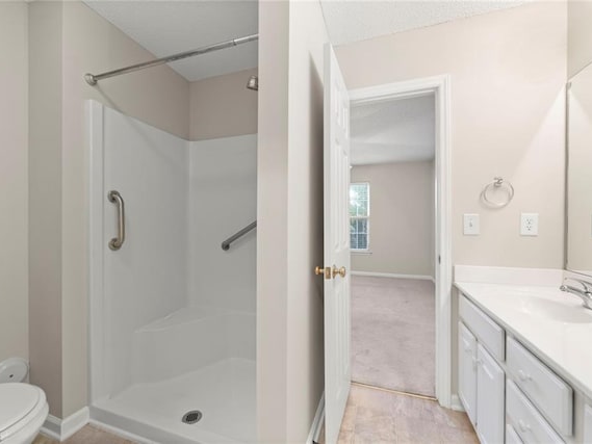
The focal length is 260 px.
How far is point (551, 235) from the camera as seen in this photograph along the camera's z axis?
1506 millimetres

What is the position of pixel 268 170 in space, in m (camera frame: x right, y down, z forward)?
(-0.10, -0.19, 0.97)

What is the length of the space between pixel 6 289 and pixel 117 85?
4.36 ft

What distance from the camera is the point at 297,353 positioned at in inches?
42.7

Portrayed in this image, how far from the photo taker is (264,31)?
38.5 inches

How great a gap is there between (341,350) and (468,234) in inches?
40.4

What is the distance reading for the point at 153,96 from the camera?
1949 millimetres

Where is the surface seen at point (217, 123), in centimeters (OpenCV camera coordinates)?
(-68, -85, 224)

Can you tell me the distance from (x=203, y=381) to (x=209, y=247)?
99 cm

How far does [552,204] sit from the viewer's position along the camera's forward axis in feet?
4.94

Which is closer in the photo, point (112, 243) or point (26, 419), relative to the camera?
point (26, 419)

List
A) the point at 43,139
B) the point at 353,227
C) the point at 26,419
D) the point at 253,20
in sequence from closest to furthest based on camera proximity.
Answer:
the point at 26,419 < the point at 43,139 < the point at 253,20 < the point at 353,227

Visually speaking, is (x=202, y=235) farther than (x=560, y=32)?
Yes

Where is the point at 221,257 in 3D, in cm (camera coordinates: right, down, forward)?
(-64, 30, 219)

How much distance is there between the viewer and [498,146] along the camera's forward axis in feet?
5.12

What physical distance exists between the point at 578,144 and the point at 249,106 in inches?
81.8

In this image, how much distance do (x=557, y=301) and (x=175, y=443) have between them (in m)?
1.93

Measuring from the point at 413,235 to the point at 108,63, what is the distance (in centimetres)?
546

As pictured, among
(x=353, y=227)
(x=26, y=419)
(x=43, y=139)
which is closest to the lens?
(x=26, y=419)

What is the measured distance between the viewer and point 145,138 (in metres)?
1.84

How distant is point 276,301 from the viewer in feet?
3.14

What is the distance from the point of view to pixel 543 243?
59.6 inches

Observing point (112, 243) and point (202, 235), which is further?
point (202, 235)
